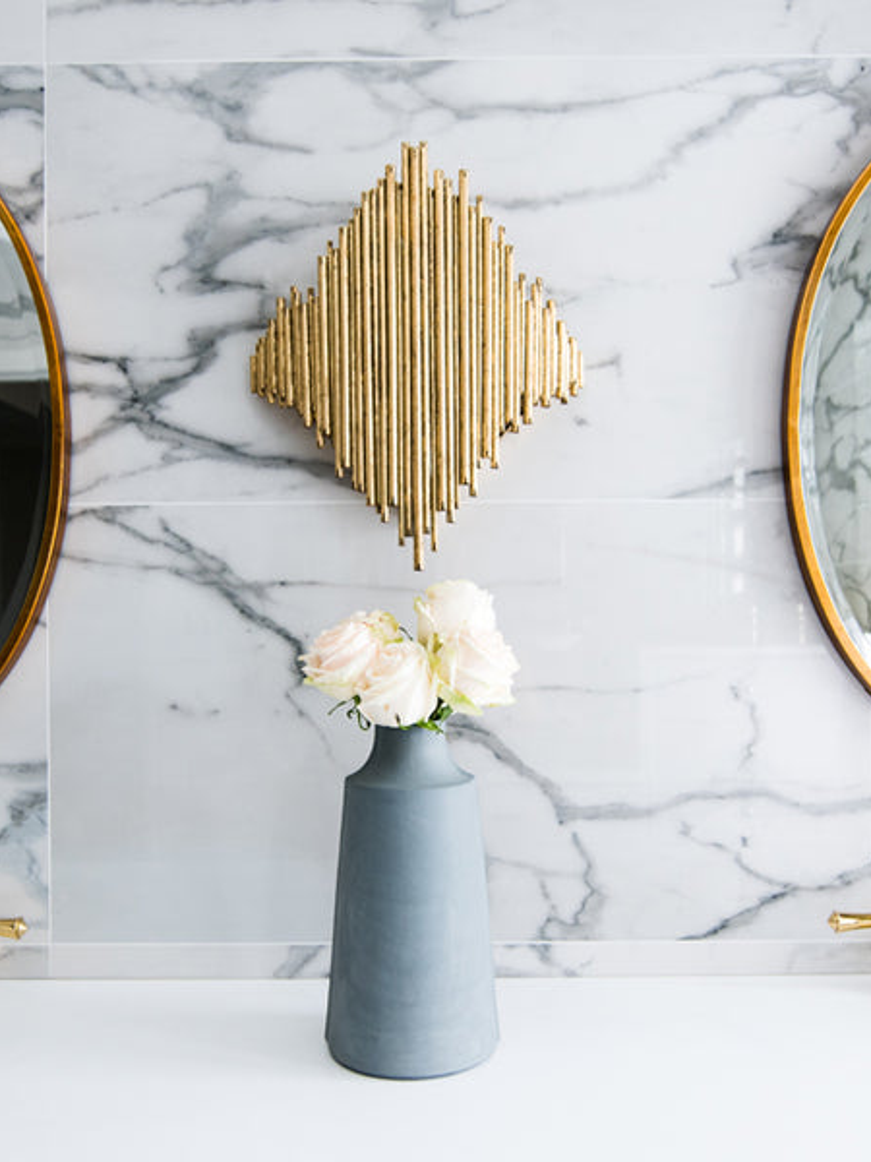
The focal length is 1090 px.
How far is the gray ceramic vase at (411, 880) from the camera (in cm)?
92.3
